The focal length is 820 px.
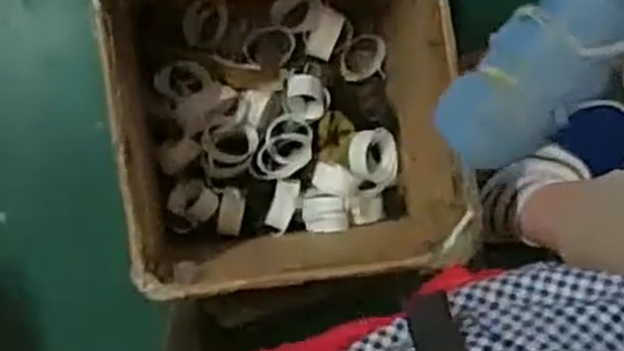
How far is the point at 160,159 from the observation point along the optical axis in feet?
2.876

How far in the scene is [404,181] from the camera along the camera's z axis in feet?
3.026

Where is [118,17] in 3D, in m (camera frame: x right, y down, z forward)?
(-0.203, -0.166, 0.837)

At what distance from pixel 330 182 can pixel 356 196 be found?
0.103 ft

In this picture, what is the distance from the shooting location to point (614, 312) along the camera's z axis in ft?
1.524

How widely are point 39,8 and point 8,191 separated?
0.211m

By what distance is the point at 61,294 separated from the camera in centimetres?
94.6

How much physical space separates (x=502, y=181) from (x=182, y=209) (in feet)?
1.125

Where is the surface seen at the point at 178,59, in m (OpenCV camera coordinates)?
(-0.144, -0.125, 0.866)

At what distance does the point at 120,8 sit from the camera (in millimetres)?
836

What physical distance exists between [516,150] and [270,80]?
0.698 meters

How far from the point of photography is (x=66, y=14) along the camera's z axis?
3.014 ft

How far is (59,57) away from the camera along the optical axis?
91.7 cm

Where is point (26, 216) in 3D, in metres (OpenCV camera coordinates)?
(-0.327, 0.045, 0.930)

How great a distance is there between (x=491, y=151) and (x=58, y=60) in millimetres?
796

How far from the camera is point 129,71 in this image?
848 mm

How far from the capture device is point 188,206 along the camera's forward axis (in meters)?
0.867

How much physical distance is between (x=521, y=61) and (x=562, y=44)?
1.1 centimetres
